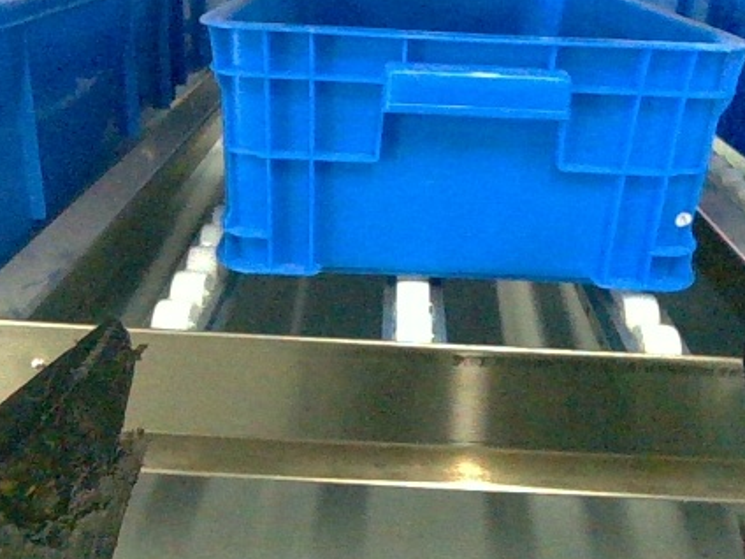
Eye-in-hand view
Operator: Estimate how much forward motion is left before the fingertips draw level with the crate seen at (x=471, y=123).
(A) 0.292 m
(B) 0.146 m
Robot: (A)
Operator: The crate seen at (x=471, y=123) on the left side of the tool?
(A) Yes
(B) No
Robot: (B)
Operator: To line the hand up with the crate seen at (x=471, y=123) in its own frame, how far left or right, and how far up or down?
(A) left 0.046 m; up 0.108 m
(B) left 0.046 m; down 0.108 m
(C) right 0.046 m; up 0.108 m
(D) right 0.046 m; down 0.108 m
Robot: (D)
